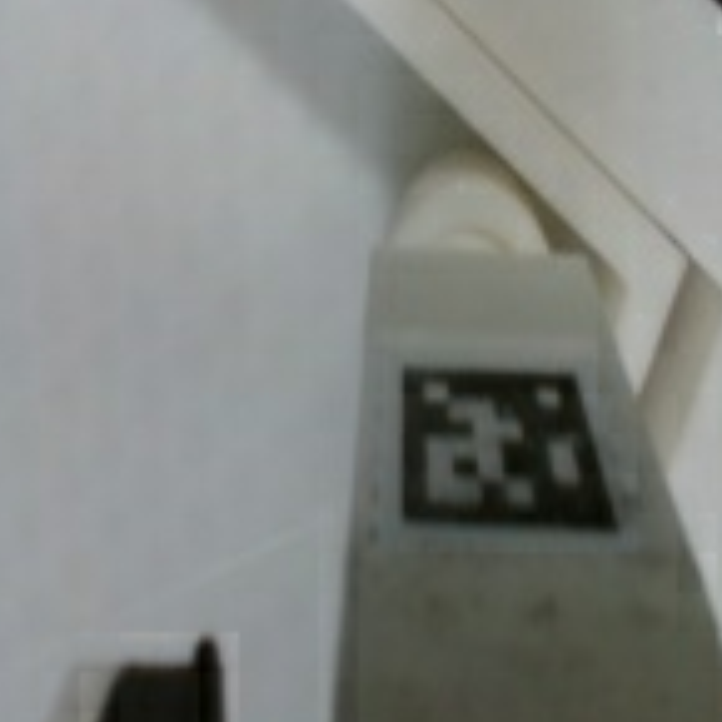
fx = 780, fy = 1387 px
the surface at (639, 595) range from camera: 6.5 cm.
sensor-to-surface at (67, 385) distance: 16.0 cm.
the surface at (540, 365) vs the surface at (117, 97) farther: The surface at (117, 97).
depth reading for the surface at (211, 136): 14.9 cm.
